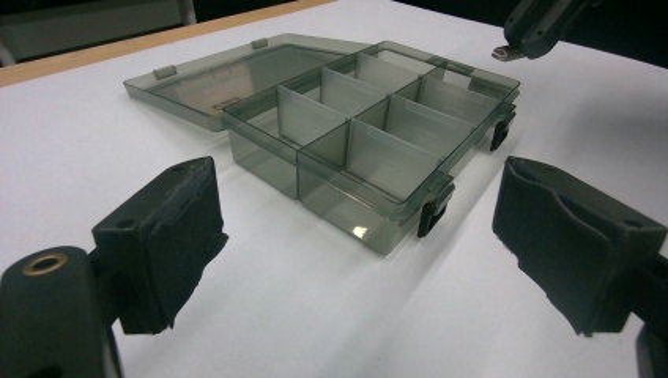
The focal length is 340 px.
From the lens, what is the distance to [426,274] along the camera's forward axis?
18.0cm

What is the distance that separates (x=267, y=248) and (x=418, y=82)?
178 mm

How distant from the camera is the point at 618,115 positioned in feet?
1.091

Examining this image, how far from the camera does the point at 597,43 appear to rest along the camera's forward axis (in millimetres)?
506

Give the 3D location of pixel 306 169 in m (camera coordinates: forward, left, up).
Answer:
(0.184, 0.015, 0.011)

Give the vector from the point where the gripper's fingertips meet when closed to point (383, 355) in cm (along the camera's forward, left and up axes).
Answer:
(3.5, -1.1, -6.9)

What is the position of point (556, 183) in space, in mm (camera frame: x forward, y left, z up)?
(78, -51, 1)

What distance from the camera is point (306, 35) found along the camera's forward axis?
44.6cm

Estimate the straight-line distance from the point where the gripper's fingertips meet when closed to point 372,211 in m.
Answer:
0.055

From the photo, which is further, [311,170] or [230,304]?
[311,170]

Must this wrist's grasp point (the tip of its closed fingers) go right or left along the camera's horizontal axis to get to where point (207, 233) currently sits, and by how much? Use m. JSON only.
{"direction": "left", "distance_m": 0.043}

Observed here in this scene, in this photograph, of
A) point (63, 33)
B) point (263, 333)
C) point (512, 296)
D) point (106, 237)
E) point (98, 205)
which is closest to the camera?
point (106, 237)

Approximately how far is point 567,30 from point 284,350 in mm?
255

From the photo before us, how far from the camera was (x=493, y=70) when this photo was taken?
40.6 cm

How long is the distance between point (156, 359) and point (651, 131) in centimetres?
42.2

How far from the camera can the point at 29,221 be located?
18.8cm

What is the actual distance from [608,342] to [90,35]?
6.032 ft

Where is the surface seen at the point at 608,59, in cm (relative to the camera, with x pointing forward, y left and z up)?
(45.8, -37.1, 17.6)

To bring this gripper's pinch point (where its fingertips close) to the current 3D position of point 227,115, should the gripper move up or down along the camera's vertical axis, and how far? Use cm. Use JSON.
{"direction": "up", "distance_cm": 4.6}

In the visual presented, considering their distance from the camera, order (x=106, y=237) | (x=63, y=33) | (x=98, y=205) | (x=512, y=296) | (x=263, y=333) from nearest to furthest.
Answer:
(x=106, y=237), (x=263, y=333), (x=512, y=296), (x=98, y=205), (x=63, y=33)

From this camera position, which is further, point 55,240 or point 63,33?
point 63,33

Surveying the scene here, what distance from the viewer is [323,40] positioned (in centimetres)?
43.7

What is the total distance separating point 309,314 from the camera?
159 millimetres

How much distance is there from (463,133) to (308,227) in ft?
0.389

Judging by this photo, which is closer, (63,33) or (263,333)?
(263,333)

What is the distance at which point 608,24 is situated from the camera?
1.616 ft

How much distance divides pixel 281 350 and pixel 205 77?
0.282m
